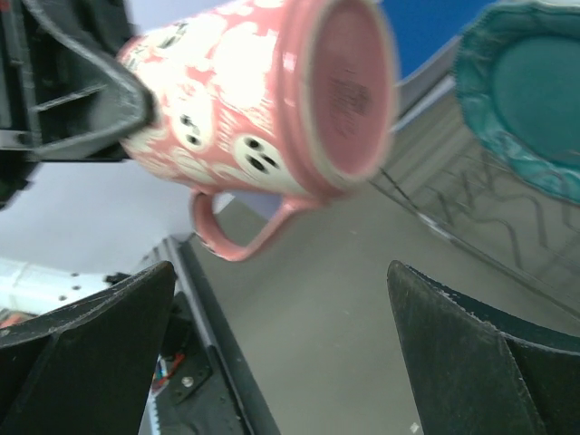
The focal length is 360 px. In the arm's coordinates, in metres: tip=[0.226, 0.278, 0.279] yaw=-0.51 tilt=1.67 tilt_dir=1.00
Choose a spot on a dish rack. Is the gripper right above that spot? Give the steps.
Dish rack: at (439, 174)
Going straight down, the gripper lands at: (447, 433)
Gap right in the picture ~ 0.090 m, after correcting for the viewing angle (in raw pixels, the point is left of the landing spot)
Gap up in the picture ~ 0.299 m
Picture right, in the arm's axes = (cos(yaw), sin(yaw)) = (cos(-0.51), sin(-0.51)) = (0.873, -0.488)
Picture up, in the arm's axes = (-sin(yaw), cos(yaw)) = (0.488, 0.873)
Move = gap right * picture right + gap up * picture up = 0.090 * (0.873, -0.488) + 0.299 * (0.488, 0.873) = (0.224, 0.217) m
Target = tip + move = (0.226, 0.278) + (0.224, 0.217) = (0.450, 0.495) m
Length of the move = sqrt(0.224**2 + 0.217**2) = 0.312 m
Lined up (within 0.02 m)? 0.312 >= 0.02, so no
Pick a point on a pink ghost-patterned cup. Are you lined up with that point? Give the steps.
Pink ghost-patterned cup: at (275, 91)
Going straight down, the gripper lands at: (447, 433)
Gap right in the picture ~ 0.035 m, after correcting for the viewing angle (in raw pixels, the point is left of the landing spot)
Gap up in the picture ~ 0.018 m
Picture right, in the arm's axes = (cos(yaw), sin(yaw)) = (cos(-0.51), sin(-0.51)) = (0.873, -0.488)
Picture up, in the arm's axes = (-sin(yaw), cos(yaw)) = (0.488, 0.873)
Move = gap right * picture right + gap up * picture up = 0.035 * (0.873, -0.488) + 0.018 * (0.488, 0.873) = (0.039, -0.001) m
Target = tip + move = (0.226, 0.278) + (0.039, -0.001) = (0.265, 0.277) m
Length of the move = sqrt(0.039**2 + (-0.001)**2) = 0.039 m
Lined up (within 0.02 m)? 0.039 >= 0.02, so no
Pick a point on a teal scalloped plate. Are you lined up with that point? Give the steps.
Teal scalloped plate: at (518, 53)
Going straight down, the gripper lands at: (447, 433)
Gap right in the picture ~ 0.185 m
Gap up in the picture ~ 0.240 m
Picture right, in the arm's axes = (cos(yaw), sin(yaw)) = (cos(-0.51), sin(-0.51)) = (0.873, -0.488)
Picture up, in the arm's axes = (-sin(yaw), cos(yaw)) = (0.488, 0.873)
Move = gap right * picture right + gap up * picture up = 0.185 * (0.873, -0.488) + 0.240 * (0.488, 0.873) = (0.279, 0.119) m
Target = tip + move = (0.226, 0.278) + (0.279, 0.119) = (0.505, 0.397) m
Length of the move = sqrt(0.279**2 + 0.119**2) = 0.303 m
Lined up (within 0.02 m)? 0.303 >= 0.02, so no
